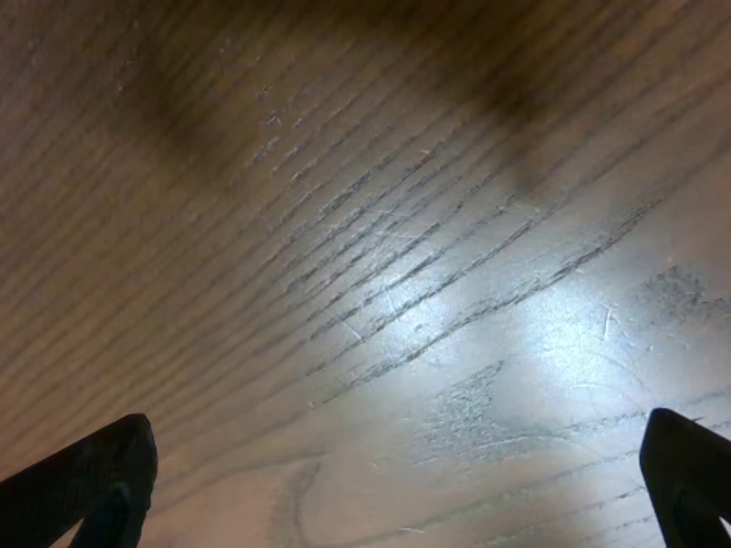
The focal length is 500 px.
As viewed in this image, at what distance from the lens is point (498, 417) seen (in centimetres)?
15.9

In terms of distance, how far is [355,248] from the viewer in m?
0.137

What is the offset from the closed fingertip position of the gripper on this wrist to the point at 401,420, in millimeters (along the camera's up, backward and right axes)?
(-14, -70, 7)

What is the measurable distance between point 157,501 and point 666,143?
0.699ft

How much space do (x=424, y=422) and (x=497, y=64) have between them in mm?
111

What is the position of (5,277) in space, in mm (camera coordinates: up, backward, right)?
(-1, -156, -109)

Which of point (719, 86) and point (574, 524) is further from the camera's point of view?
point (574, 524)

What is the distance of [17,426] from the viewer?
0.612 ft

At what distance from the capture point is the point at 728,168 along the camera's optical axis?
115 mm

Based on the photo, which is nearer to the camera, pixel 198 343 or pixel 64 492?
pixel 64 492

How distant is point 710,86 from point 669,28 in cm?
1.7

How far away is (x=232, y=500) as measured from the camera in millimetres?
192

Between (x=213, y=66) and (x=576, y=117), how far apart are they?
0.285 feet

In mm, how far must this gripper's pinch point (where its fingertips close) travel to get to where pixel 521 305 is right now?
64

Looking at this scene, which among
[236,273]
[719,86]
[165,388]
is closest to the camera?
[719,86]

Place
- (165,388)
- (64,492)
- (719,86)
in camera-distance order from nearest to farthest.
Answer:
(64,492) < (719,86) < (165,388)

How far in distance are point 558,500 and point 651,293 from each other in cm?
8.7

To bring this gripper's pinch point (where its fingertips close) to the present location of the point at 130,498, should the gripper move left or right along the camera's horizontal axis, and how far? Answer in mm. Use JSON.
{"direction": "left", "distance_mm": 48}

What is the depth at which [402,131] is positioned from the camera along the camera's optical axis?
0.396ft

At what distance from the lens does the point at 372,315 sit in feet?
0.480

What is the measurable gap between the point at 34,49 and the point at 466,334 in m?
0.133

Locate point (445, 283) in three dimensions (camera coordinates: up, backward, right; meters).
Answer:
(-0.003, -0.139, 0.023)

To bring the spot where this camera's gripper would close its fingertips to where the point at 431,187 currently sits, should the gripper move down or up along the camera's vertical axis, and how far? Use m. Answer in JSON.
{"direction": "up", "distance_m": 0.057}

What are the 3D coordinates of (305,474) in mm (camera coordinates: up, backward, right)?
(-73, -181, -22)

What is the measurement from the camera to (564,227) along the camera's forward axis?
0.127 metres

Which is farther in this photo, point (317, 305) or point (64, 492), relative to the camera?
point (317, 305)

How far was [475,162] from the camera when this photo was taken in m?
0.122
